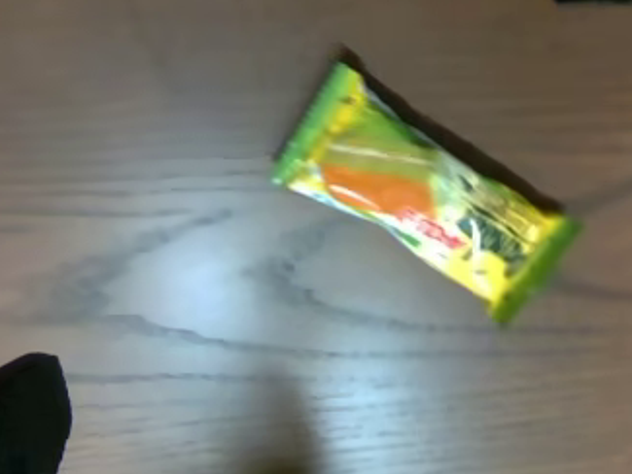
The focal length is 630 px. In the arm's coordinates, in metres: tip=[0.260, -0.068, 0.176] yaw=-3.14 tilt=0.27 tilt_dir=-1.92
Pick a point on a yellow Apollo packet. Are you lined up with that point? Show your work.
Yellow Apollo packet: pixel (362, 164)
Going straight down, the gripper lands at: (310, 167)
Gap right in the image: about 0.022 m
Gap up in the image: about 0.001 m
Image right, in the arm's axes = (cos(yaw), sin(yaw)) = (cos(-3.14), sin(-3.14)) = (-1.000, -0.002)
Image up, in the arm's axes = (-sin(yaw), cos(yaw)) = (0.002, -1.000)
Move = gap right * image right + gap up * image up = 0.022 * (-1.000, -0.002) + 0.001 * (0.002, -1.000) = (-0.022, -0.001) m
New position = tip + move = (0.260, -0.068) + (-0.022, -0.001) = (0.238, -0.069) m
Length of the move = sqrt((-0.022)^2 + (-0.001)^2) = 0.022 m
Lined up (within 0.02 m)? 0.022 >= 0.02, so no
